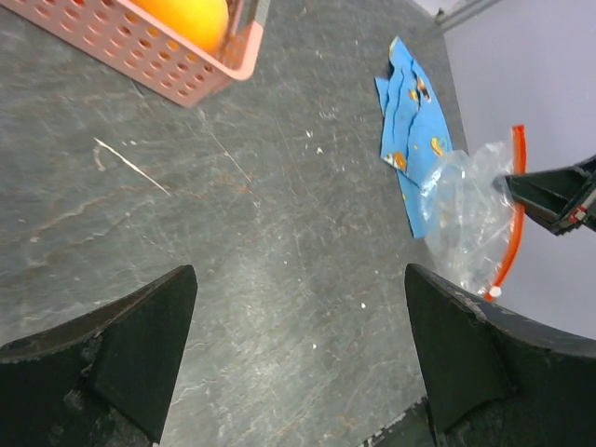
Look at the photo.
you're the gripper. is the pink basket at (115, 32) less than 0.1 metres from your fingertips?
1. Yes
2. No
2. No

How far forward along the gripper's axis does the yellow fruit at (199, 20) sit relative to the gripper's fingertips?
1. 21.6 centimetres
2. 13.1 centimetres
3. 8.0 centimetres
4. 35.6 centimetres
1. 21.6 centimetres

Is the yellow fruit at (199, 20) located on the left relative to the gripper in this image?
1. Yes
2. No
1. Yes

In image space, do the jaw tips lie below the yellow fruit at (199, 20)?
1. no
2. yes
2. yes

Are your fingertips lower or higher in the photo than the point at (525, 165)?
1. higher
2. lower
2. lower

